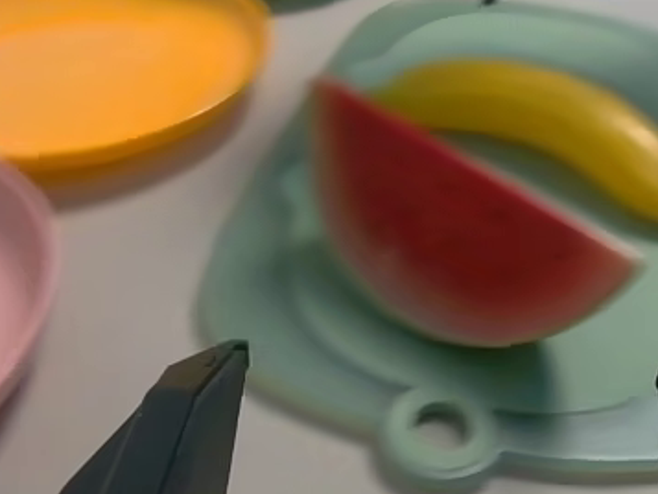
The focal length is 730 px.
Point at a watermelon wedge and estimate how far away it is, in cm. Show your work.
Position in the image: (469, 258)
Edge pixels: (316, 171), (578, 320)
Size in the image = √((578 − 316)² + (320 − 171)²) = 301 px
Actual size ≈ 9.9 cm
Depth = focal length × actual size ÷ size in the image = 730 × 9.9 ÷ 301 = 24.0 cm
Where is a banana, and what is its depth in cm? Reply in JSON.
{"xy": [550, 111], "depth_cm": 32.4}
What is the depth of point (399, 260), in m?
0.235
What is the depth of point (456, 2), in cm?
44.3
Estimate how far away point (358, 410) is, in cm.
23.9
